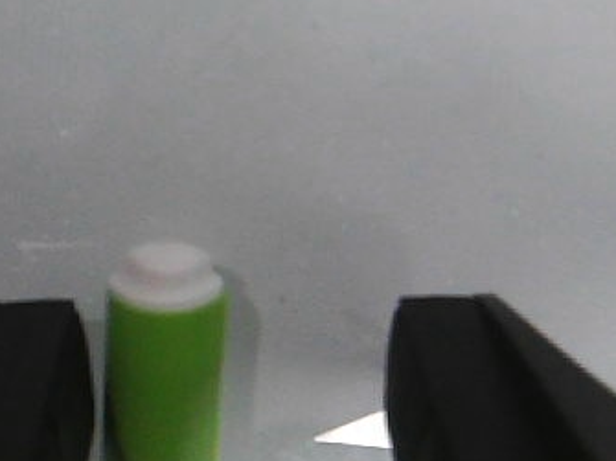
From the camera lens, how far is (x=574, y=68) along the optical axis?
0.414 ft

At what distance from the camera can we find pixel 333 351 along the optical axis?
134mm

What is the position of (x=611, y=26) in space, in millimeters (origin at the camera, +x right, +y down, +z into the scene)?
(41, -28, 125)

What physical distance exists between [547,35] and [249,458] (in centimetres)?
7.3

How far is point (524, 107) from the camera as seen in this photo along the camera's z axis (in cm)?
12.7

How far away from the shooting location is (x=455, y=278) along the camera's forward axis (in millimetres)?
132

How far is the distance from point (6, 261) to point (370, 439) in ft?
0.19

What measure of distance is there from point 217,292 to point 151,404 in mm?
17

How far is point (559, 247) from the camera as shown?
13.2cm

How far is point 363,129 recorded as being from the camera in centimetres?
12.6

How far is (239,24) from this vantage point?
0.397 feet

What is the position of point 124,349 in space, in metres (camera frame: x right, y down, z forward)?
(-0.024, 0.016, 0.120)

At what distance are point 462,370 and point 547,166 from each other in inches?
1.57

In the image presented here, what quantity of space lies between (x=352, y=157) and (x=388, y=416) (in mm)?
35

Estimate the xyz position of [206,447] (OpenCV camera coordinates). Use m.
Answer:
(-0.014, 0.029, 0.127)

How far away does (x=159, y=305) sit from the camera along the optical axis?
0.385 feet

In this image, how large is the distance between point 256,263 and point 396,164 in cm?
2.4

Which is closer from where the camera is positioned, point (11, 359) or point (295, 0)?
point (11, 359)

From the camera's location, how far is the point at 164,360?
11.9 centimetres

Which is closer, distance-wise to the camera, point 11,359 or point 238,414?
point 11,359

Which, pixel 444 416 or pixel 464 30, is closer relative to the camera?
pixel 444 416
